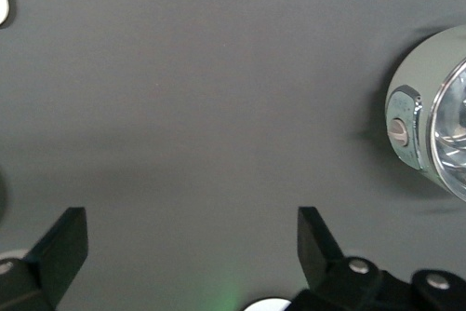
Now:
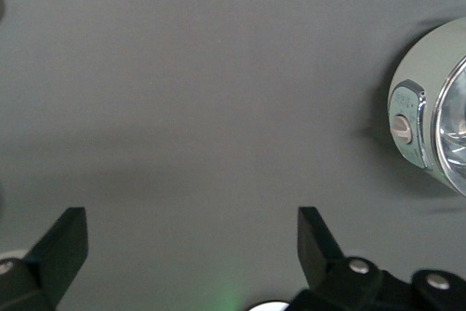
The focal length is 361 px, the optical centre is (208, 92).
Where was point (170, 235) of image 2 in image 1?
[173, 232]
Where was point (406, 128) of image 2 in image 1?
[402, 132]
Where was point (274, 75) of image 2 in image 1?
[277, 79]
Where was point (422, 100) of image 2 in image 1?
[418, 104]
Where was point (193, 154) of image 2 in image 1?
[197, 153]
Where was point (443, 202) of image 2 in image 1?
[437, 203]
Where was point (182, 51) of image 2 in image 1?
[188, 54]
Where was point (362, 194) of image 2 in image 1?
[359, 194]
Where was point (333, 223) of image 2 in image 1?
[331, 223]
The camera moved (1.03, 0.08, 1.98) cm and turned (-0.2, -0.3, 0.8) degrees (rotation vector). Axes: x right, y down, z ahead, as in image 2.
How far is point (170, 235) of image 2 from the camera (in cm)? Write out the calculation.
In image 1: (173, 232)
Lens distortion: small
With the camera's turn undone = (173, 232) rotated by (0.2, 0.3, -0.8) degrees = (177, 231)
Shift in x = 177 − 170 = 7 px, too small to triangulate
Depth by eye ≈ 62.2 cm
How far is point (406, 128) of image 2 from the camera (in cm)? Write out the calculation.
In image 1: (402, 132)
Lens distortion: small
With the camera's turn undone = (402, 132) rotated by (0.2, 0.3, -0.8) degrees = (405, 128)
Shift in x = 405 − 406 = -1 px, too small to triangulate
Depth by eye ≈ 47.4 cm
